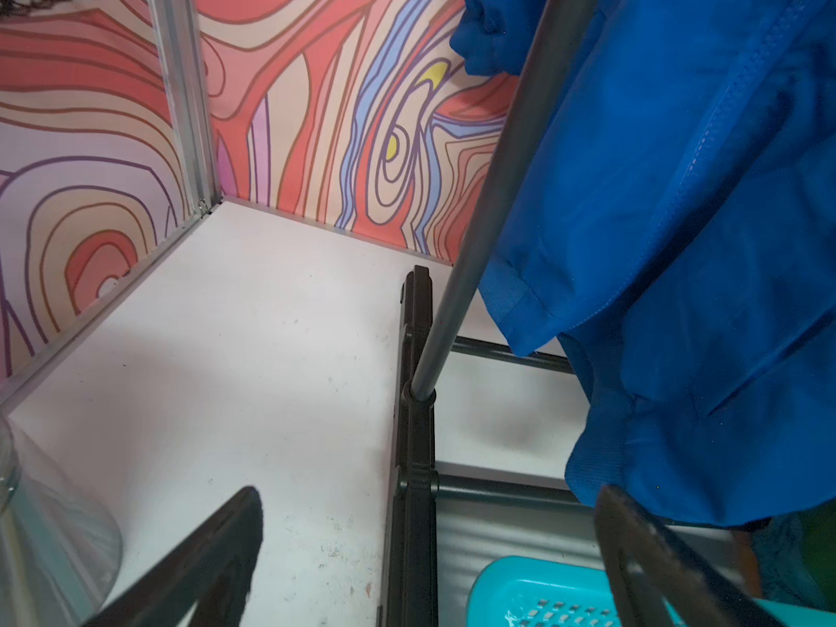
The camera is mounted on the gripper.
Hey, is the blue jacket at pixel column 713, row 251 within 4in of your fingertips right now? Format: JSON
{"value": false}
Which direction along the image's vertical axis must the gripper shift to point at the teal basket at pixel column 525, row 593? Format: JSON
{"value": "down"}
Give the lateral move that would center the gripper on the teal basket at pixel column 525, row 593. (Unit: inches) Format: JSON Positive means right.
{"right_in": 2.3}
What is the projected distance from the fingertips to the teal basket at pixel column 525, row 593 along the approach direction (inches)? Format: JSON
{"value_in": 2.0}
